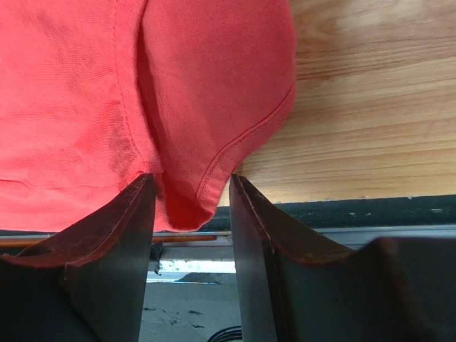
- Where is the red fabric at (20, 102) left-right relative to the gripper fingers, and how far in centimeters? Return JSON. Use signs: + is right.
- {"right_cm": -7.4}
- Tell me how much farther the gripper must advance to line up with the red fabric at (20, 102). I need it in centimeters. Return JSON.
- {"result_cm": 2.9}
